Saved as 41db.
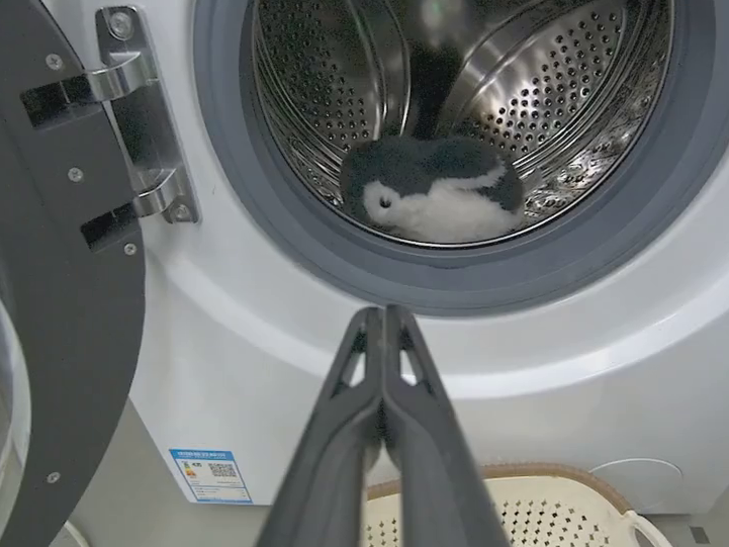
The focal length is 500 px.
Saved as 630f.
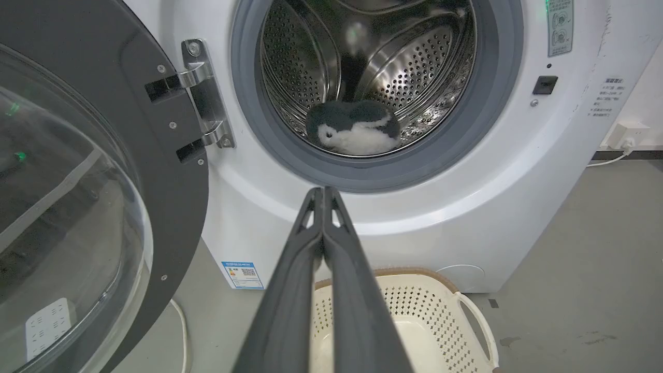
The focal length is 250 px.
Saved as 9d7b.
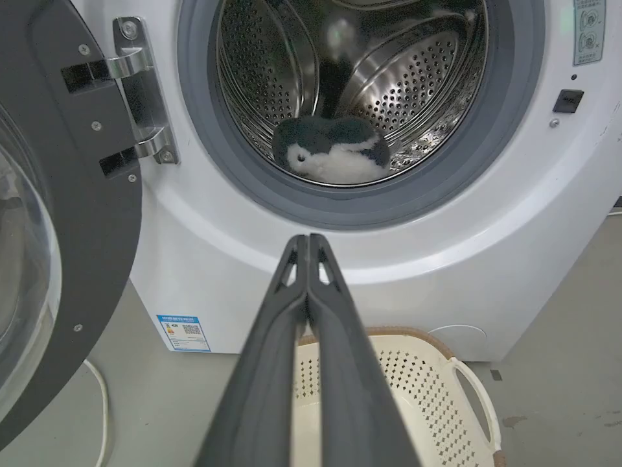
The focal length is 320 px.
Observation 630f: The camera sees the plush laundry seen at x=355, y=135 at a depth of 541mm.
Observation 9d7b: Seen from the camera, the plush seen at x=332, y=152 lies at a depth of 530mm.
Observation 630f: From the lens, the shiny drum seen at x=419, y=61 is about 578mm away.
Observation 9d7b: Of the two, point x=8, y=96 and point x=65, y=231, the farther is point x=65, y=231.
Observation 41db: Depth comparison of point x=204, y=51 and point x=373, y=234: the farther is point x=373, y=234.
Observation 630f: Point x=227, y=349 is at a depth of 523mm.
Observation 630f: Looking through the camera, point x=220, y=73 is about 310mm away.
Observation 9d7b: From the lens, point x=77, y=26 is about 223mm away.
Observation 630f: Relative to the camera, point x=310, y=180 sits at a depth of 401mm.
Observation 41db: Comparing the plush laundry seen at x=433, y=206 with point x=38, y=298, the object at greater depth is the plush laundry seen at x=433, y=206.
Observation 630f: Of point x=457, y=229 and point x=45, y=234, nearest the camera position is point x=45, y=234.
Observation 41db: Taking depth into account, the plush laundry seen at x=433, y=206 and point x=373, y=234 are 103mm apart.
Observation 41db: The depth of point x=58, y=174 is 273mm.
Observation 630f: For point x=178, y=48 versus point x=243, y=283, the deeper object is point x=243, y=283.
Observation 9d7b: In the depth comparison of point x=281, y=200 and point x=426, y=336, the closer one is point x=281, y=200.
